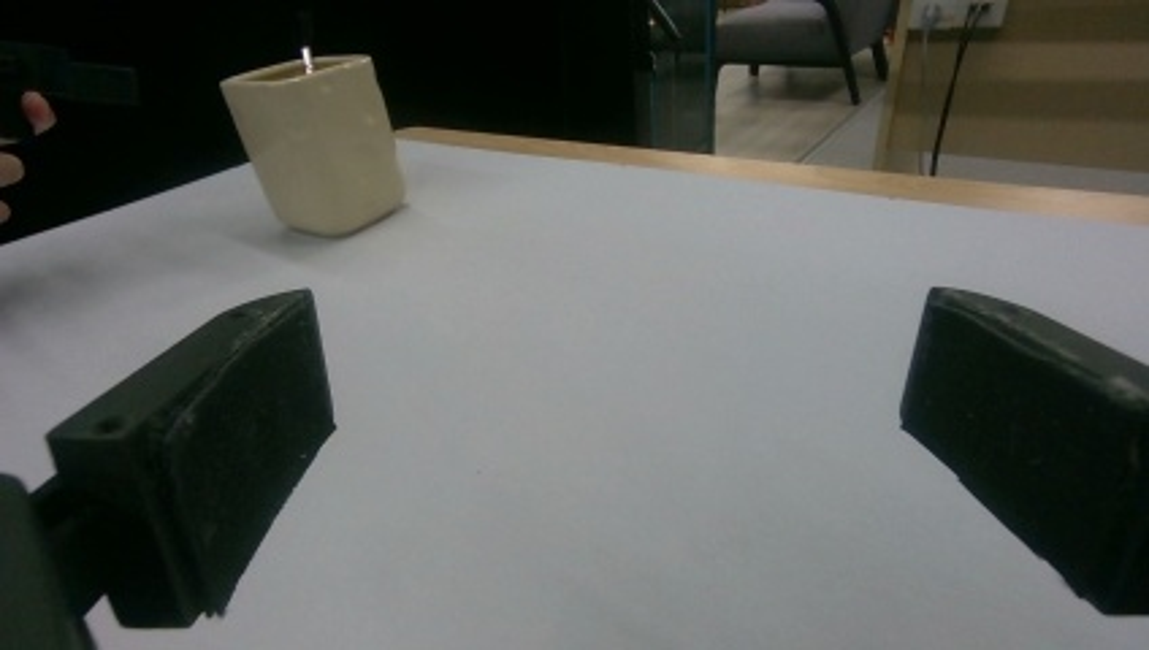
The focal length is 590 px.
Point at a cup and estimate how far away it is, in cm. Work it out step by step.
Pixel: (310, 115)
Edge pixels: (253, 166), (388, 125)
Span in the image = sqrt((388 - 253)**2 + (166 - 125)**2) = 141 px
Actual span ~ 9.7 cm
Depth = focal length * actual span / span in the image = 590 * 9.7 / 141 = 40.6 cm
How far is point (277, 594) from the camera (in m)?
0.18
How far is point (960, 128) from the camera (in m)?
1.32
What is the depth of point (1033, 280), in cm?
27.5
